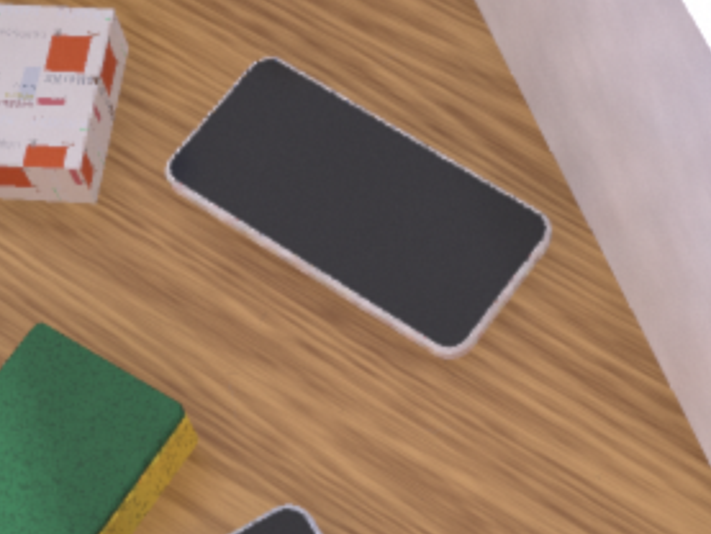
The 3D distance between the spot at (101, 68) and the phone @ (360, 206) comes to 4.6 inches.
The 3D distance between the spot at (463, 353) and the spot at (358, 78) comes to 5.2 inches.
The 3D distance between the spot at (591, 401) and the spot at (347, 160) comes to 5.4 inches.
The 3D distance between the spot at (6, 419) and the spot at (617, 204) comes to 9.1 inches.
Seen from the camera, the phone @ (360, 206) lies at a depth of 27.4 inches.
